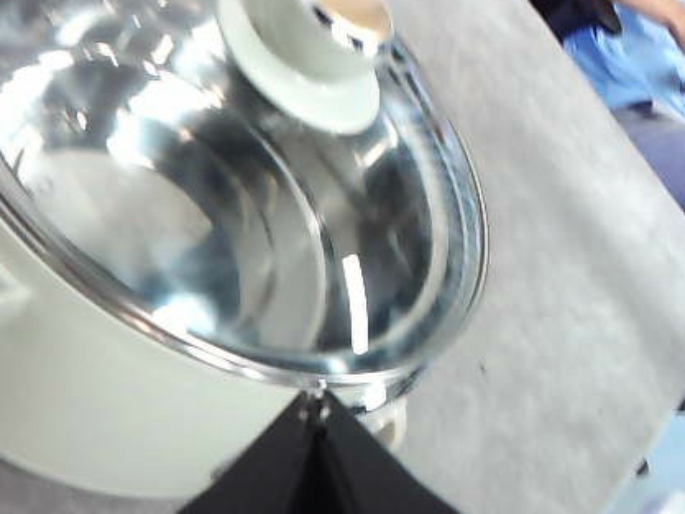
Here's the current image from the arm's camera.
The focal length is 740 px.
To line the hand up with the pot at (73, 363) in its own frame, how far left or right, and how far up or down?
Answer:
Left by 7.2 centimetres and down by 3.4 centimetres.
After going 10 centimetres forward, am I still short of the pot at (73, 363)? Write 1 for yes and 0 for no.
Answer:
0
